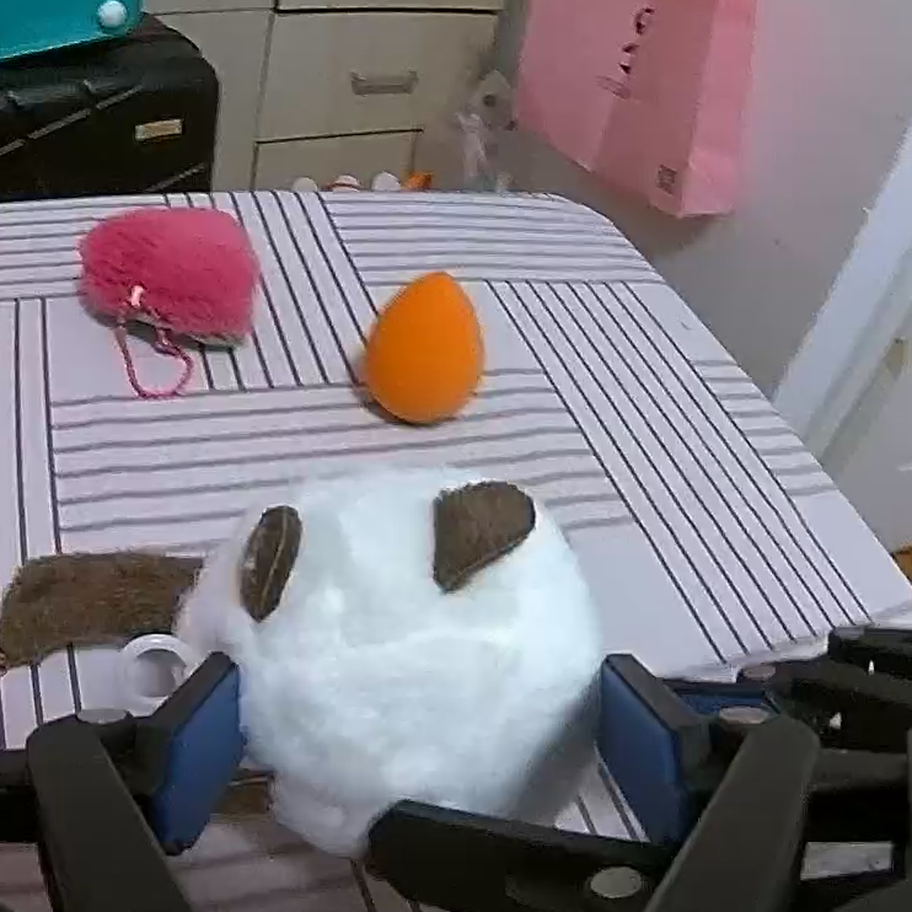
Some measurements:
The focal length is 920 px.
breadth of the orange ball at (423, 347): 4 cm.
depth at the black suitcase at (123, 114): 79 cm.
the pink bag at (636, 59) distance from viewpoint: 89 cm.
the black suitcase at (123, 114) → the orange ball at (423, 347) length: 64 cm.
